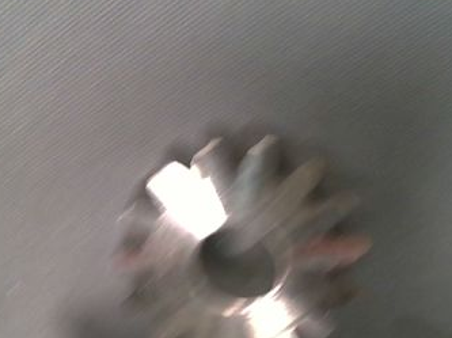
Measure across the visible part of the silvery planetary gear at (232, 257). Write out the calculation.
Physical span ≈ 5.1 cm
Edges: (132, 298), (349, 212)
Span in pixels = √((349 - 132)² + (298 - 212)²) = 233 px
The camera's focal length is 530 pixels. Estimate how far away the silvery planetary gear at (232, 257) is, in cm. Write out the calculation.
Distance from the camera = focal length · physical span / span in pixels = 530 · 5.1 / 233 = 11.6 cm
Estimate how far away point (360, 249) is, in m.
0.11
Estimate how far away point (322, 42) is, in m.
0.10
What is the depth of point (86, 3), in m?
0.10
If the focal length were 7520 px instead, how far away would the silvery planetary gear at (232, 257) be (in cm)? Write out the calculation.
Distance from the camera = focal length · physical span / span in pixels = 7520 · 5.1 / 233 = 164.6 cm
